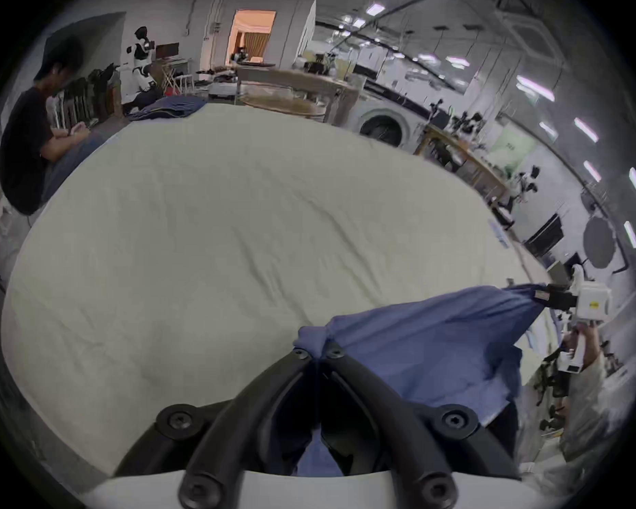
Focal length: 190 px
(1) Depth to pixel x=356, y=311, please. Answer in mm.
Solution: 285 millimeters.
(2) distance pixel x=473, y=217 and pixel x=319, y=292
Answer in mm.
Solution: 884 millimeters.
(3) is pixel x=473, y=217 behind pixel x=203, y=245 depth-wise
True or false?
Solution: True.
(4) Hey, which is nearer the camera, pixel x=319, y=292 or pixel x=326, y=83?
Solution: Pixel x=319, y=292.
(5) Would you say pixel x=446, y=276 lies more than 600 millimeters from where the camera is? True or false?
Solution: False.
